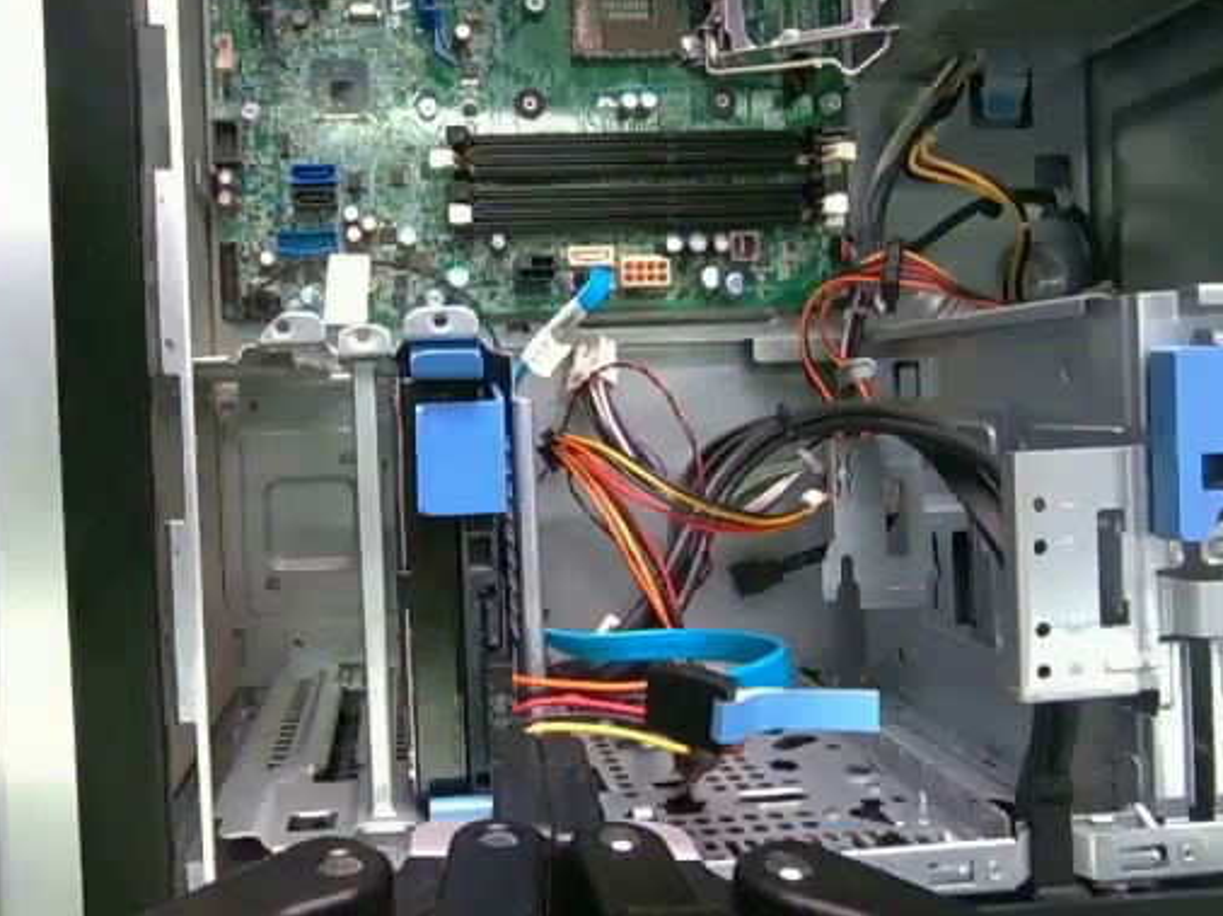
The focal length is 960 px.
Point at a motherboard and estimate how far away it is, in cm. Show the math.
Position in the image: (465, 88)
Endpoints: (213, 68), (835, 68)
Size in the image = 835 - 213 = 622 px
Actual size ≈ 23.5 cm
Distance from the camera = focal length × actual size / size in the image = 960 × 23.5 / 622 = 36.3 cm
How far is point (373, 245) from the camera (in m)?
0.357
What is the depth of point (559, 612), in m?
0.377
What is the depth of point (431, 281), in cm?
35.9
